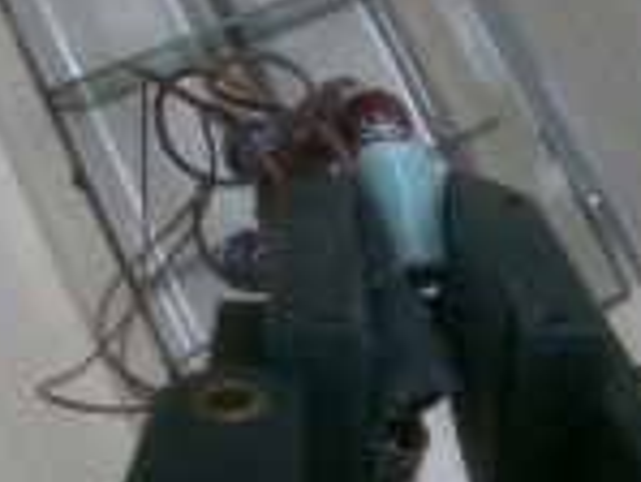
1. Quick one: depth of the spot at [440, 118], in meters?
Approx. 0.304 m
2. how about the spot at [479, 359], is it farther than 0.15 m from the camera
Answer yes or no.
No
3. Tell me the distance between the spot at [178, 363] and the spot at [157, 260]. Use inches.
Approx. 1.2 in
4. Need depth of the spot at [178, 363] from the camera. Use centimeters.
Approx. 27.3 cm
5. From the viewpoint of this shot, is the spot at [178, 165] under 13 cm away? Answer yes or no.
No
